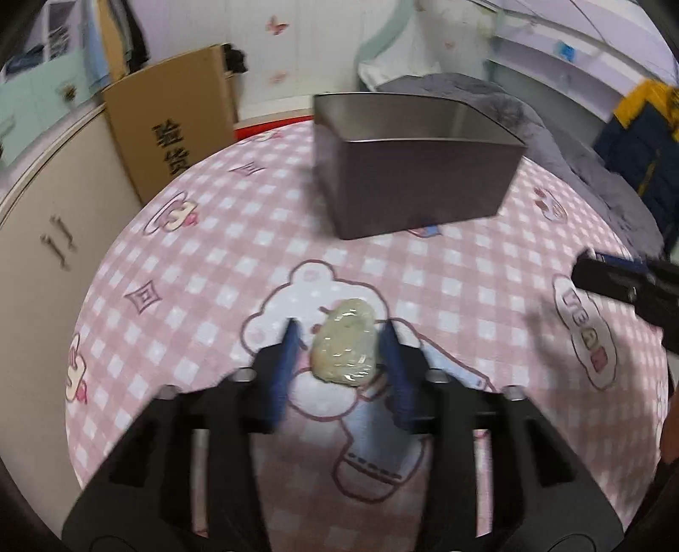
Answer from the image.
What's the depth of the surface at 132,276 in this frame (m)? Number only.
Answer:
0.140
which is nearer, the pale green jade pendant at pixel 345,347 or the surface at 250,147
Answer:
pale green jade pendant at pixel 345,347
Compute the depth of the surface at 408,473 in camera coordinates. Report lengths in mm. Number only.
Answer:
82
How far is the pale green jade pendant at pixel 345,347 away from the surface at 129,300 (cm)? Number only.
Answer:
14.1
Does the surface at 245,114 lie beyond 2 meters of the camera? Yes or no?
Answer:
no
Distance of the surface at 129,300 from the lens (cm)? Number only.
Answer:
12.8
